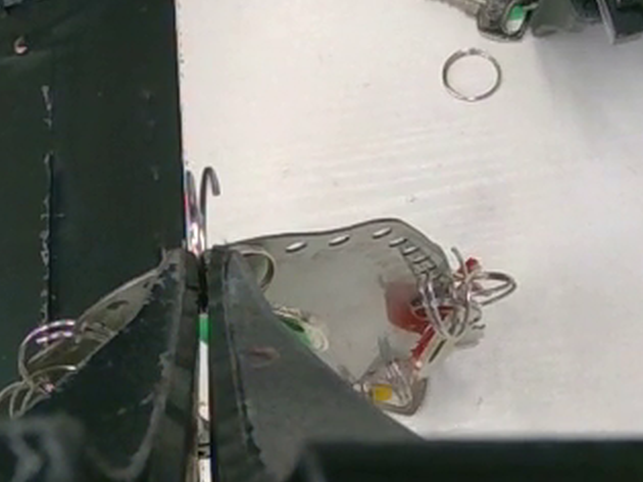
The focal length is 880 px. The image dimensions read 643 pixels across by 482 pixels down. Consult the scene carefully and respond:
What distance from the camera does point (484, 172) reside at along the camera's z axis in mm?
356

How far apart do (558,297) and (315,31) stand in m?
0.152

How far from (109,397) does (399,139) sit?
0.956 ft

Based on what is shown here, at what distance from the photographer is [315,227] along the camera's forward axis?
35.7cm

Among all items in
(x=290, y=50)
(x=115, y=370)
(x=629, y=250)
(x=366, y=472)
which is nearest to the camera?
(x=366, y=472)

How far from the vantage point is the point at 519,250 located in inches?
13.52

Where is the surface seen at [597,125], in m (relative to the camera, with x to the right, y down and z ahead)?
(0.106, -0.046, 0.356)

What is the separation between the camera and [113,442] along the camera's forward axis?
72mm

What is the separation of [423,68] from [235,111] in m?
0.082

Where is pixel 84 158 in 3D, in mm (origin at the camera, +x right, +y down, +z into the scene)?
(-106, -37, 382)

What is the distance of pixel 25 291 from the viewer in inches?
14.32

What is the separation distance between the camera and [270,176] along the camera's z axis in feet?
1.204

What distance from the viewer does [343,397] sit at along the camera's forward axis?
0.287 feet

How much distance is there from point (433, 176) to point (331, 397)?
0.910 ft

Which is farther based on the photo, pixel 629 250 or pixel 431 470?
pixel 629 250

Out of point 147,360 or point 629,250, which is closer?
point 147,360

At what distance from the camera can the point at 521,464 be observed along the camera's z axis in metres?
0.034

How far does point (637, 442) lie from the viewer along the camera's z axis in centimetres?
3.6

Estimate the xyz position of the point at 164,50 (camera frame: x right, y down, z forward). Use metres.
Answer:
(-0.073, -0.088, 0.395)

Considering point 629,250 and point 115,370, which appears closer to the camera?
point 115,370

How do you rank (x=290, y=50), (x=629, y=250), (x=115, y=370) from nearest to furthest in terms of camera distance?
1. (x=115, y=370)
2. (x=629, y=250)
3. (x=290, y=50)

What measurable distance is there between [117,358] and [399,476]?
67 millimetres

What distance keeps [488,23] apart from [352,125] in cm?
7.1
